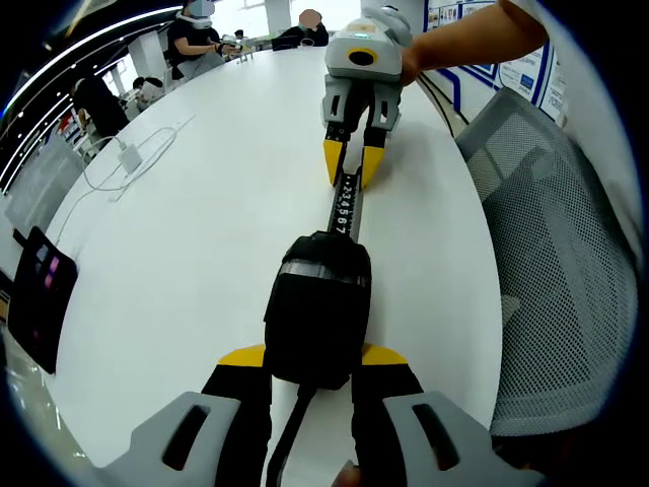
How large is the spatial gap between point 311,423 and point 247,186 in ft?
0.828

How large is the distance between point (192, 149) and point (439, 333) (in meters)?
0.444

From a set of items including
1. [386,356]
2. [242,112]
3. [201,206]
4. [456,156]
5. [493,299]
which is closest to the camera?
[386,356]

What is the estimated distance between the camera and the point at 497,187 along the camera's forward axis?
8.99 inches

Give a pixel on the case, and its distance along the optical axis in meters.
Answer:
[318,306], 0.077 meters

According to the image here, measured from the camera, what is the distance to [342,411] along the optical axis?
0.123m

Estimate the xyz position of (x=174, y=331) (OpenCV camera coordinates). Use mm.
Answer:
(-135, 79, 156)

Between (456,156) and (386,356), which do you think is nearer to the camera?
(386,356)

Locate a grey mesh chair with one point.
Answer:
[558,263]

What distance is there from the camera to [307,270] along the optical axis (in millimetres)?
81

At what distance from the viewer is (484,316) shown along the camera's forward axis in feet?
0.501

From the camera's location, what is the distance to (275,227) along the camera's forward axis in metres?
0.209

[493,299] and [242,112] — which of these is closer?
[493,299]

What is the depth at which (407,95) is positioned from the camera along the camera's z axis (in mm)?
411

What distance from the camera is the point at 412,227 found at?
20.4 cm

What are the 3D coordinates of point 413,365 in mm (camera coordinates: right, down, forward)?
(74, 95, 140)

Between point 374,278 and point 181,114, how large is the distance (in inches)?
26.54

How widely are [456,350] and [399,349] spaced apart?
0.056 m

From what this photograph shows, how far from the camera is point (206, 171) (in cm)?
26.8
